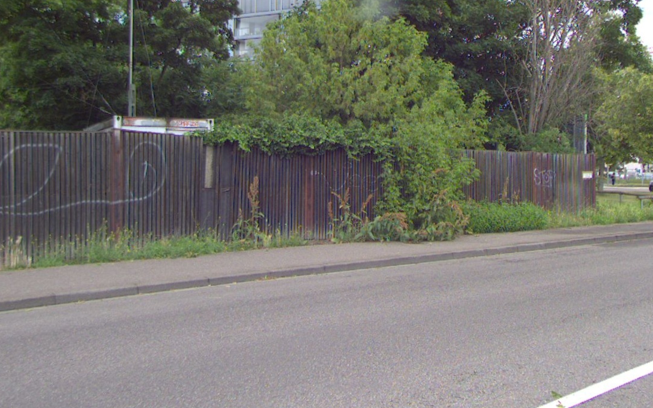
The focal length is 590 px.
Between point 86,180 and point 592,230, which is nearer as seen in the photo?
point 86,180

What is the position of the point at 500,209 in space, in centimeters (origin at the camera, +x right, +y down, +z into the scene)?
(443, 11, 1514)

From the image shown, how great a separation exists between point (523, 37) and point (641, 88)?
785 inches

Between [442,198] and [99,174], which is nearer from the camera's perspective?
[99,174]

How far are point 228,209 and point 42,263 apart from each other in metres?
3.55

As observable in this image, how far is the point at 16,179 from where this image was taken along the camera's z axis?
351 inches

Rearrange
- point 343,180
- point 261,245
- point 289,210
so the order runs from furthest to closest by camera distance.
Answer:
point 343,180 > point 289,210 > point 261,245

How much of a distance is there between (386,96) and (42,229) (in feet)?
30.6

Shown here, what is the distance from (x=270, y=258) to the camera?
31.3 feet

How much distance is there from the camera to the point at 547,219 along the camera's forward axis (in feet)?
54.7

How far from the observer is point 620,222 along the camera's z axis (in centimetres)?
1685

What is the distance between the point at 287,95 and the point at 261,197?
6334mm

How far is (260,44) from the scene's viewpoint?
51.0 feet

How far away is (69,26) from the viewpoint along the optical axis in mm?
28756

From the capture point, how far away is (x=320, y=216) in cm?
1259

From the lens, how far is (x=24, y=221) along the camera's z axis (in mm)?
9028

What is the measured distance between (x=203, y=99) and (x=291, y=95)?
16268 millimetres

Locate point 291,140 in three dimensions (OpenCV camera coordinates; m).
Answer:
(-0.68, -1.20, 11.54)

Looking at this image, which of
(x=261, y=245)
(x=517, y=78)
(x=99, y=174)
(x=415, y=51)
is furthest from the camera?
(x=517, y=78)

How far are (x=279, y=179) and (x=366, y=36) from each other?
237 inches

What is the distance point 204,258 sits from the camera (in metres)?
9.59

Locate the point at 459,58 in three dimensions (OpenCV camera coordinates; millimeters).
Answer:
(4672, -4918, 20561)
